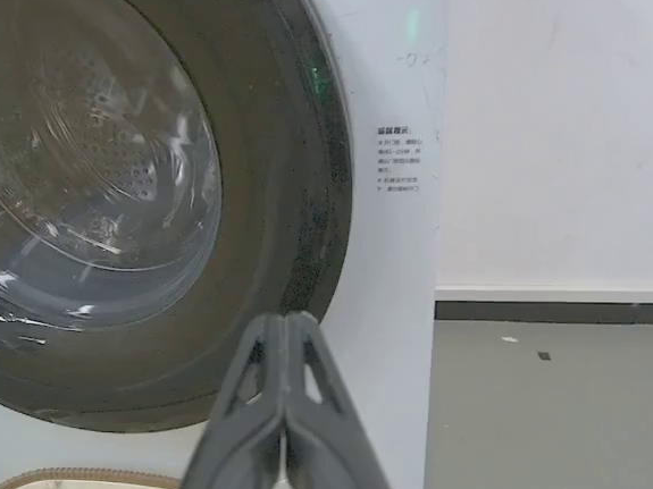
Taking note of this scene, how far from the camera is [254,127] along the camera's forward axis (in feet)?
1.211

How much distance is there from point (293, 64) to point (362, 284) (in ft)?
0.587

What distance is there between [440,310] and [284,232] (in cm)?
70.2

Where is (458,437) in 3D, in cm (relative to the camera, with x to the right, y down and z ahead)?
(18.6, 27.3, 78.8)

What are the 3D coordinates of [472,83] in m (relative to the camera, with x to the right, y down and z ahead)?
(0.214, -0.238, 0.877)

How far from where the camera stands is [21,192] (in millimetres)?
500

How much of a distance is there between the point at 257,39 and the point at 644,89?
0.721m

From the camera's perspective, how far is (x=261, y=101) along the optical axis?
1.176ft

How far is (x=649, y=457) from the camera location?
73.9cm

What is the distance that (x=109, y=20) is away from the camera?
16.04 inches

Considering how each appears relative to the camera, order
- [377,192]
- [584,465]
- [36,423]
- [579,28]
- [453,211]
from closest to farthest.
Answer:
[377,192], [36,423], [584,465], [579,28], [453,211]

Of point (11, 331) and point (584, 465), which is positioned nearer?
point (11, 331)

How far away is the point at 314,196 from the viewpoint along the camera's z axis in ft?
1.219

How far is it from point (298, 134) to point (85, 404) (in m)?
0.326

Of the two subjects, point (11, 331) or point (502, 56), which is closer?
point (11, 331)

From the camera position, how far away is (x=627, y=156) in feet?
2.941

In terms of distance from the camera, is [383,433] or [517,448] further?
[517,448]

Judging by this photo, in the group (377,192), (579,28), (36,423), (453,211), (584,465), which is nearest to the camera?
(377,192)

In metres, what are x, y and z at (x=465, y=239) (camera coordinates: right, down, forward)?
(0.233, -0.007, 0.981)

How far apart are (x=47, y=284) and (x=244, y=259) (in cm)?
23.6

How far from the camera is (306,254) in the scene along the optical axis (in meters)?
0.391

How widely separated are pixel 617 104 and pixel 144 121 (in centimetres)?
70.7

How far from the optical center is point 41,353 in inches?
19.06
